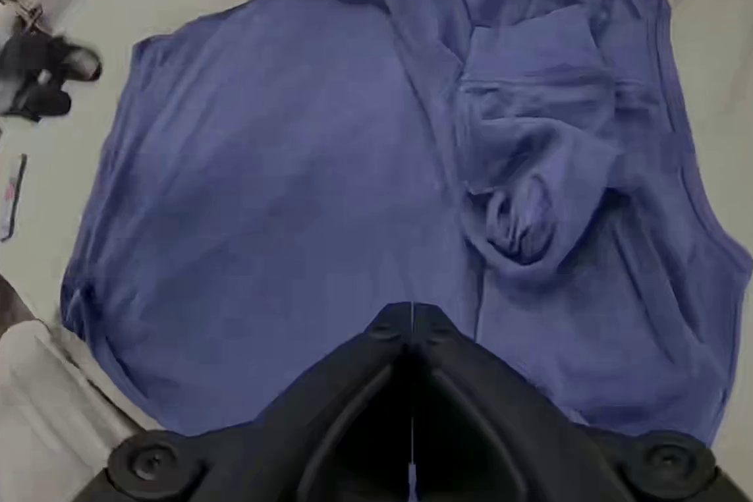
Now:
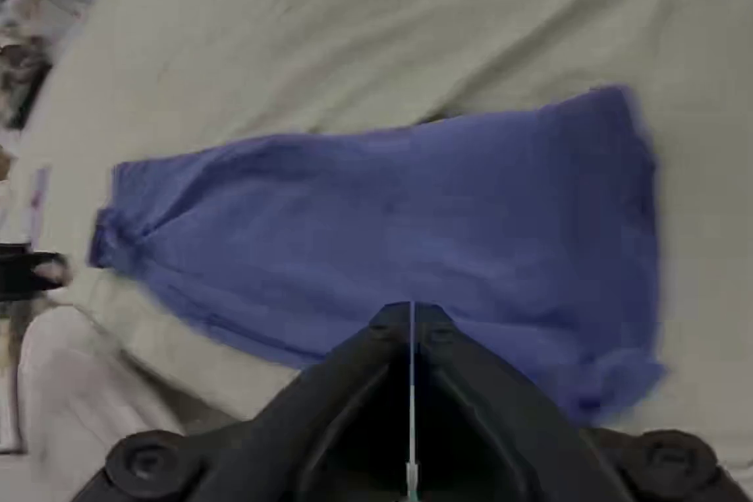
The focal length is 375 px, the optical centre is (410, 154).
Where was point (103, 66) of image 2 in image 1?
[97, 43]
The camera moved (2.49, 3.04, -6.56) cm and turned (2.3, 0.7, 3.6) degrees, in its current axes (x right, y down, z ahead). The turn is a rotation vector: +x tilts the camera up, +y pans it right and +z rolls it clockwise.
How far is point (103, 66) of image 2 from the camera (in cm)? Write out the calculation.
Match in image 1: (97, 43)
Lens distortion: too large to triangulate
Depth by eye ≈ 58.6 cm
